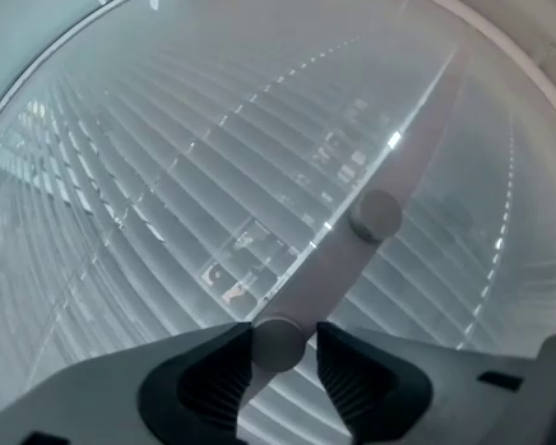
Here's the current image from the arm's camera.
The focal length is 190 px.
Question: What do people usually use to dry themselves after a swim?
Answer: A towel.

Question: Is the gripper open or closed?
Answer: It looks mostly closed, with only a narrow gap between the fingertips.

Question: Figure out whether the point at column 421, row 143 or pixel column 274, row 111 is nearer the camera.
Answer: the point at column 421, row 143

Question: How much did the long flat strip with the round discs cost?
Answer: The photo can't tell me that.

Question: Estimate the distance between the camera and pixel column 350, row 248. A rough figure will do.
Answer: roughly 0.10 metres

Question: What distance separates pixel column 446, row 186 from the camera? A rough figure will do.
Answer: roughly 0.16 metres

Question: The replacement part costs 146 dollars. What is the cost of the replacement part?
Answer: The replacement part costs 146 dollars.

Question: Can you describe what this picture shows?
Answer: A gripper with two dark, ridged fingertips is at the bottom of the view, in front of a shiny grey ribbed surface with a long flat strip and two round grey discs running diagonally across it.

